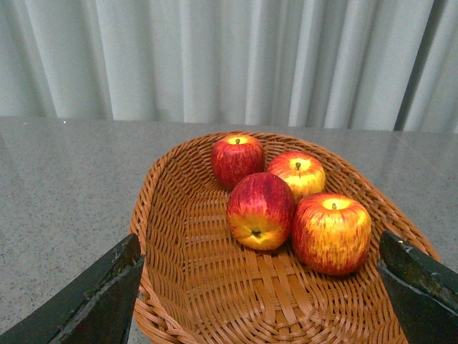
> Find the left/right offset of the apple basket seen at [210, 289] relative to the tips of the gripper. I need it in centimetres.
left: 2.4 centimetres
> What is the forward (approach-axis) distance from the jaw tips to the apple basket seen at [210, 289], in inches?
3.4 inches
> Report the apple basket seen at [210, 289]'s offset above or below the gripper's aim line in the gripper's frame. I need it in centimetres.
down: 13.8 centimetres
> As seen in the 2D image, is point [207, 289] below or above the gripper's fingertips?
below
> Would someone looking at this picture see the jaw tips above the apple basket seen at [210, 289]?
yes
